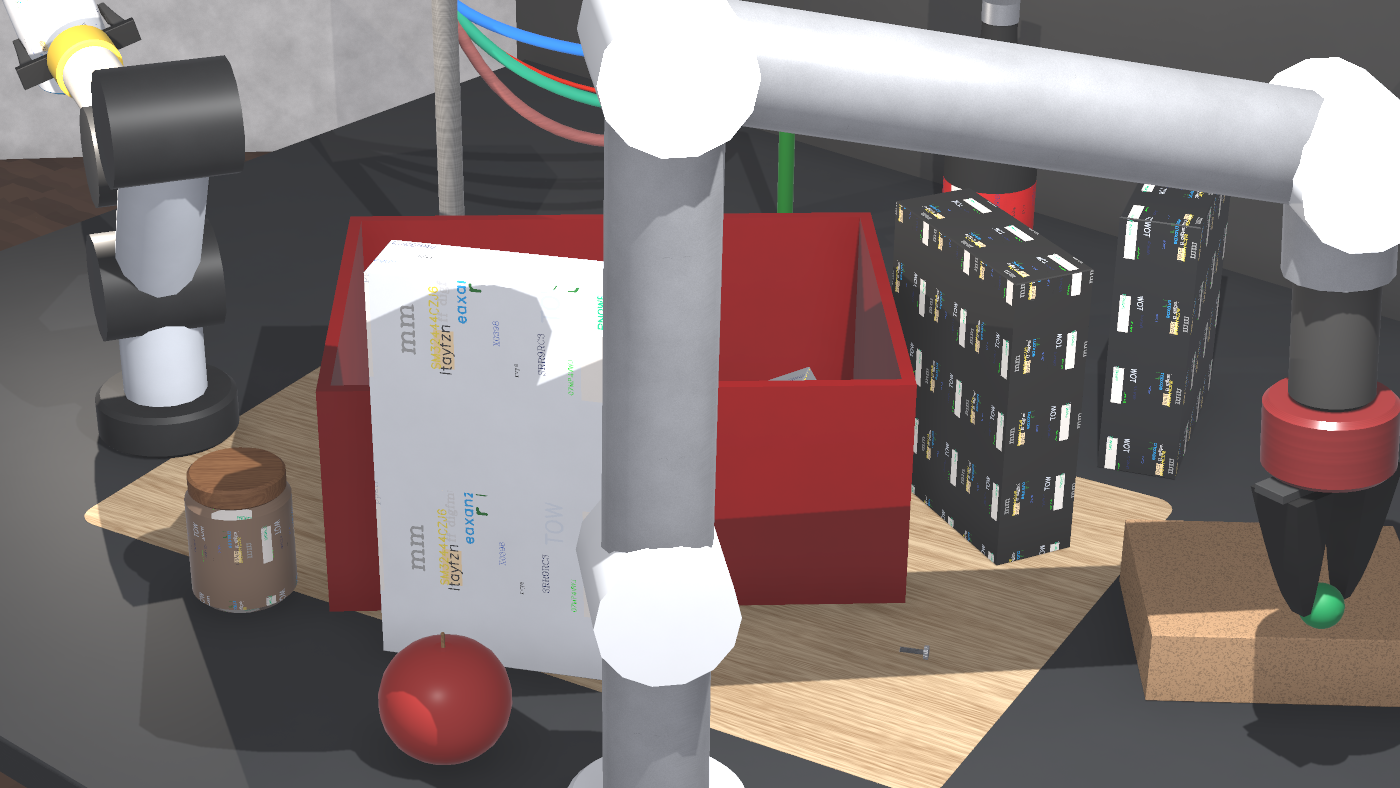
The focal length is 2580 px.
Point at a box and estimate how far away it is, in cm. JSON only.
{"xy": [1161, 326], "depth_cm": 191.6}
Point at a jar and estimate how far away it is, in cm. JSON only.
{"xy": [240, 530], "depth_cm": 174.4}
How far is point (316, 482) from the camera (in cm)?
194.9
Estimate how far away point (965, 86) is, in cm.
133.9
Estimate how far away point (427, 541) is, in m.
1.691
